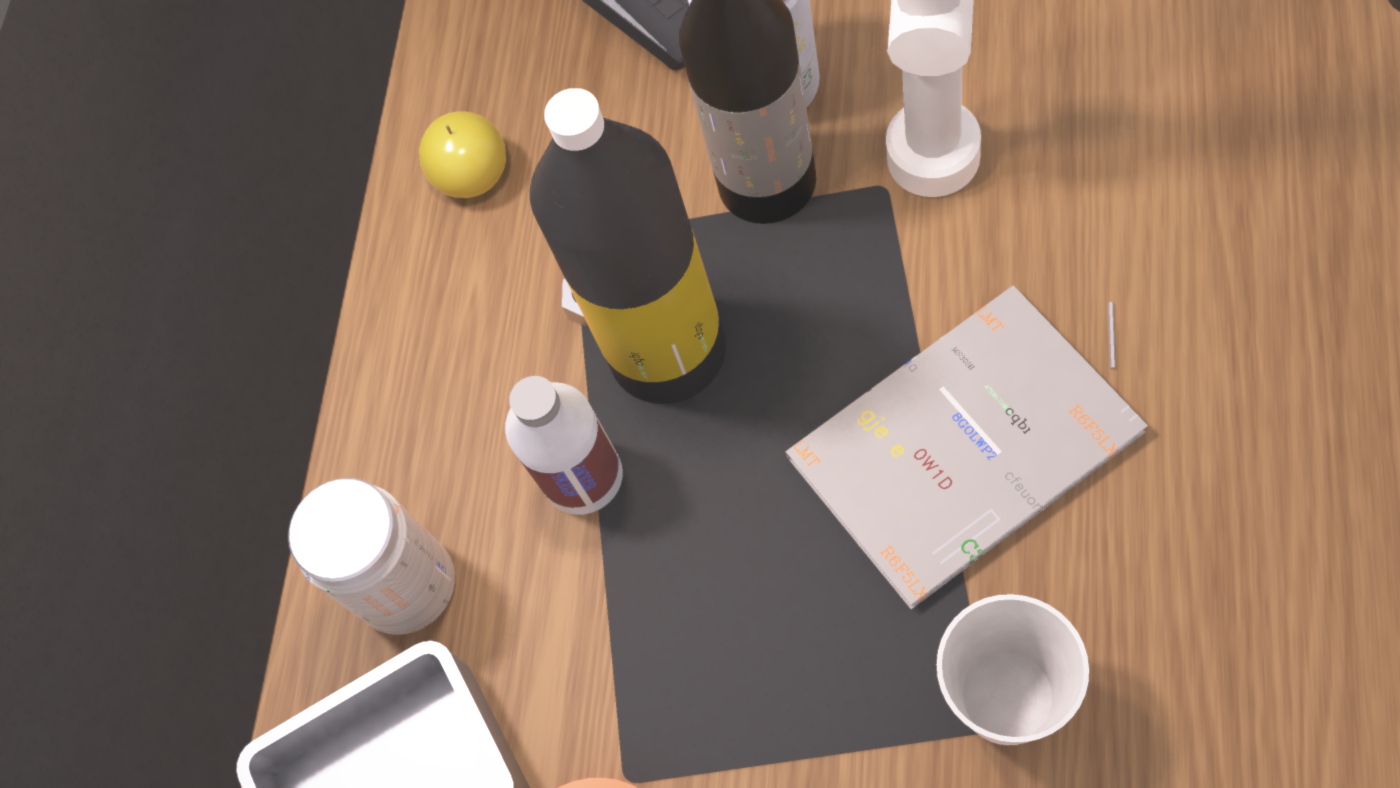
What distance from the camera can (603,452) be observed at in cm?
102.0

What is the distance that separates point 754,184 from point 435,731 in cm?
44.3

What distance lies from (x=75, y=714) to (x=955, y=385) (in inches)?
27.43

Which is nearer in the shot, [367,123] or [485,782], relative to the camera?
[485,782]

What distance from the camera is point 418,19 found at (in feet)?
4.164

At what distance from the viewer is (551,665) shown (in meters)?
1.031

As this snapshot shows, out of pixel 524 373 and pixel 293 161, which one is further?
pixel 293 161

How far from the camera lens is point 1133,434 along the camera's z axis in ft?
3.345

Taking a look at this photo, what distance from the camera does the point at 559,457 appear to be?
0.977m

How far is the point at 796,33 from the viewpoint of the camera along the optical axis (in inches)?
42.73

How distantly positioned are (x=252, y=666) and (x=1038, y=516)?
2.550ft

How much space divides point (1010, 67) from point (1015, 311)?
0.217 metres

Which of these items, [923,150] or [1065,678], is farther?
[923,150]

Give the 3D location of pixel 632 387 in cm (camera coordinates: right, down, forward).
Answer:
(-4.8, -0.5, 108.0)

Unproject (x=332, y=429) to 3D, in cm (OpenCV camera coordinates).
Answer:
(-27.5, 2.7, 112.8)

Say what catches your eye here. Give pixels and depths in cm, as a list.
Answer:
- bottle (627, 251): 89.0 cm
- book (964, 445): 103.4 cm

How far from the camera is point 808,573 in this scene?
102.8 centimetres

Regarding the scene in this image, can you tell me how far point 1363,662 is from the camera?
95.2 centimetres
